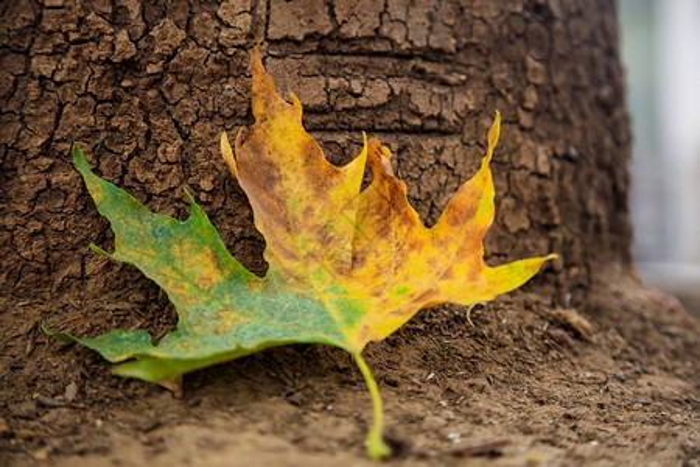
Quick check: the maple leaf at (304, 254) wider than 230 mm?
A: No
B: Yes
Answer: A
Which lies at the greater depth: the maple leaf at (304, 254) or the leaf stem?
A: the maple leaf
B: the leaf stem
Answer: A
